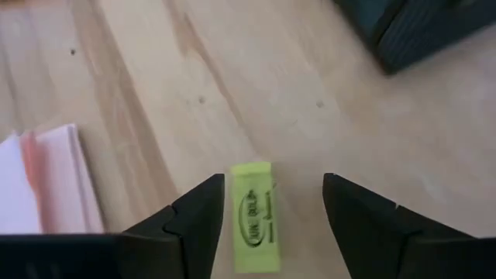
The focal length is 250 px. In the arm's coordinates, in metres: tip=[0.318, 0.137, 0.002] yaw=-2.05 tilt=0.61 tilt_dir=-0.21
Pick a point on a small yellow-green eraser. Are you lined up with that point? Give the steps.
Small yellow-green eraser: at (253, 228)
Spot straight below the gripper: (275, 183)
Offset right in the image ≈ -0.010 m
Offset up in the image ≈ -0.020 m
Image right, in the arm's axes = (cos(yaw), sin(yaw)) = (cos(-2.05), sin(-2.05)) = (-0.461, -0.887)
Image up, in the arm's axes = (-sin(yaw), cos(yaw)) = (0.887, -0.461)
Move = offset right × image right + offset up × image up = -0.010 × (-0.461, -0.887) + (-0.020) × (0.887, -0.461) = (-0.013, 0.018) m
Target = tip + move = (0.318, 0.137) + (-0.013, 0.018) = (0.305, 0.155) m
Distance to move = √((-0.013)² + 0.018²) = 0.022 m
Lined up (within 0.02 m)? 0.022 ≥ 0.02, so no
